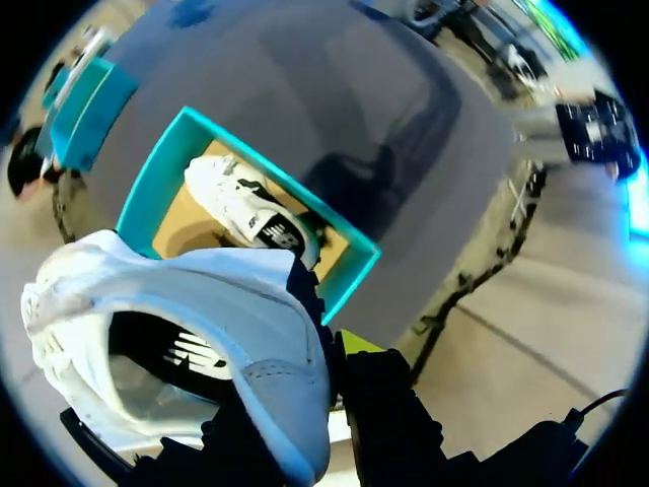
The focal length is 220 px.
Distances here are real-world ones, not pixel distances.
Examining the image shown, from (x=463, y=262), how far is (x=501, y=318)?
1.746 feet

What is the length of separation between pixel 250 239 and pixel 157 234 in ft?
0.919

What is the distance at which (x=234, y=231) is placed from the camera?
0.304m

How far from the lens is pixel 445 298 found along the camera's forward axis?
4.244 ft

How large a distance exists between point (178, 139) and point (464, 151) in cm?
61.7

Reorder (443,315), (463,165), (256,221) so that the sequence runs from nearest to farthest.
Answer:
(256,221) → (463,165) → (443,315)

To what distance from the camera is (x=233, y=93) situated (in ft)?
1.151

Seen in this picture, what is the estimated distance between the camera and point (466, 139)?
0.407 m

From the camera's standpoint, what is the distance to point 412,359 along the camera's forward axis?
1.358 m

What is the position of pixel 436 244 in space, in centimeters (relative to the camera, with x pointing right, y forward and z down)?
(25.5, 43.4, -1.0)

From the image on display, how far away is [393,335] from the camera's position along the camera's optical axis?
0.455m

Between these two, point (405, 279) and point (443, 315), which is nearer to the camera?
point (405, 279)

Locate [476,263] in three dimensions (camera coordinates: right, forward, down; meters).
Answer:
(1.127, 1.285, 0.108)

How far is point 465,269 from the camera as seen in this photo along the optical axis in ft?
4.202

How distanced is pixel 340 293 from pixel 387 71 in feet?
1.682

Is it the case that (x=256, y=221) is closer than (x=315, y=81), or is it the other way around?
(x=256, y=221)

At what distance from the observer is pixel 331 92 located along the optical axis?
370 mm

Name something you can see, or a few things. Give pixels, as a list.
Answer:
- white shoe (194, 305)
